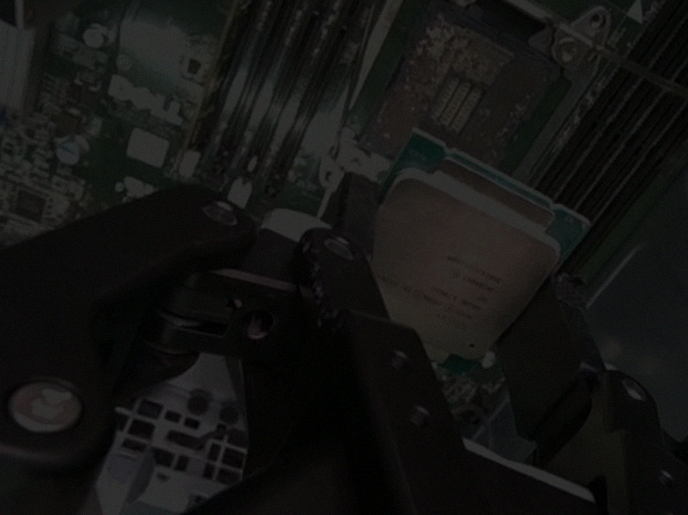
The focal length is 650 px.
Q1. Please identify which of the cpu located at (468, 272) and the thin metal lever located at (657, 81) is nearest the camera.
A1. The cpu

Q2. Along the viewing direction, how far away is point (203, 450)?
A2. About 32.5 centimeters

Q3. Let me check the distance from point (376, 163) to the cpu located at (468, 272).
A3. About 10.8 centimeters

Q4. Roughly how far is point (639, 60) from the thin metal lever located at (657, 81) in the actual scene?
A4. About 1.1 centimeters

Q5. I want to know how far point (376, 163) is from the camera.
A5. About 24.6 centimeters

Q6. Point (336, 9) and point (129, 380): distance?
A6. About 15.9 centimeters

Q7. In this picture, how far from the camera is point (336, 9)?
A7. About 22.0 centimeters

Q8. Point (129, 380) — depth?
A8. About 10.1 centimeters

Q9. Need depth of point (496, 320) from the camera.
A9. About 15.3 centimeters

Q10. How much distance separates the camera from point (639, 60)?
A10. About 22.0 centimeters

